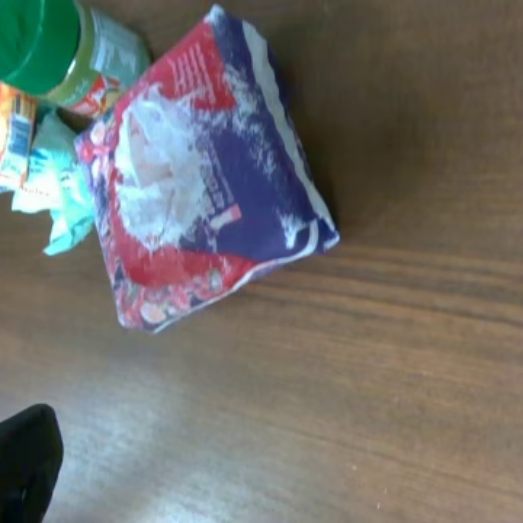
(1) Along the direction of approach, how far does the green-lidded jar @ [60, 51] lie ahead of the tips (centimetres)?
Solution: 22.4 centimetres
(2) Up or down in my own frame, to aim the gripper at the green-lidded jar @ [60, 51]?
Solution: up
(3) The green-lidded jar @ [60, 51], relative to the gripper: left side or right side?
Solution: left
